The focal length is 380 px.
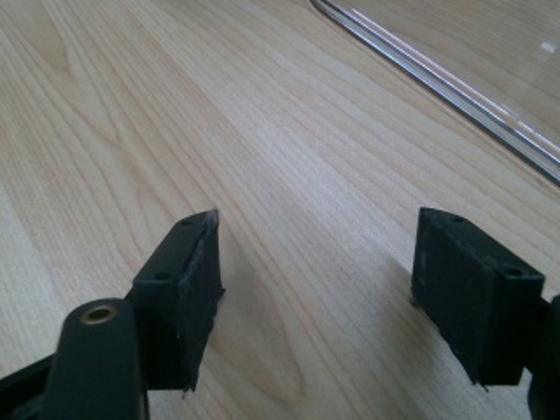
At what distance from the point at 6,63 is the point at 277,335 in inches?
6.34

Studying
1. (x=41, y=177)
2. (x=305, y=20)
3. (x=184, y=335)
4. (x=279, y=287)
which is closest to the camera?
(x=184, y=335)

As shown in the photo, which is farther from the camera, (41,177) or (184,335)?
(41,177)

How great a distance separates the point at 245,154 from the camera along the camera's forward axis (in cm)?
13.4

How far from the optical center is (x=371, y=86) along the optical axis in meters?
0.150

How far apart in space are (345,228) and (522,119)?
0.270ft

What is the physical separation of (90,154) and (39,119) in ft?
0.096

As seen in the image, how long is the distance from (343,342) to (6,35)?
0.635 ft

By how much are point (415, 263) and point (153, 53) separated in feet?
0.451

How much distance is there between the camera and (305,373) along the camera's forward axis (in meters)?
0.096

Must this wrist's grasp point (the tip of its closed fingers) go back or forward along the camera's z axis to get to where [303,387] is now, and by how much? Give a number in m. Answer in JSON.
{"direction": "back", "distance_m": 0.018}

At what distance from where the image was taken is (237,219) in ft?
0.394

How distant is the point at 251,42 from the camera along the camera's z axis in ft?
0.543

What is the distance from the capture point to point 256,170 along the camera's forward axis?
0.426ft

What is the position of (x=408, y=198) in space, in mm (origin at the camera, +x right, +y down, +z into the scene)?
(42, -4, 123)

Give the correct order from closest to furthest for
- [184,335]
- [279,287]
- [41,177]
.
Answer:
[184,335] → [279,287] → [41,177]

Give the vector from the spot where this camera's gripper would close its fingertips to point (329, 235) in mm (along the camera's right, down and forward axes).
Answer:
(5, 1, 4)

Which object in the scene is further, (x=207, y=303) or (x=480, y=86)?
(x=480, y=86)

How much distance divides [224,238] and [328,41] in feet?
0.337

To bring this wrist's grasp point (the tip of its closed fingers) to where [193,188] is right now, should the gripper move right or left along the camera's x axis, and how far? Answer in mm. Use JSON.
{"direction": "left", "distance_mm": 39}

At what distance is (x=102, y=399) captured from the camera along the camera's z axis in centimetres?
4.5

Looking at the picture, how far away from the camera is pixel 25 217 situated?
12.1 cm

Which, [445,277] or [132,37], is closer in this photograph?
[445,277]

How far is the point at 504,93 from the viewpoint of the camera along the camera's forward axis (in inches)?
5.75

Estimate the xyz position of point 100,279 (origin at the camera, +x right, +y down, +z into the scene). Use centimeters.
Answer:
(-5.2, 2.0, 11.0)

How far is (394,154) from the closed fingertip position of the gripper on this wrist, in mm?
44

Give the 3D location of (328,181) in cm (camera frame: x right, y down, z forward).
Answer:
(1.6, -1.0, 12.7)
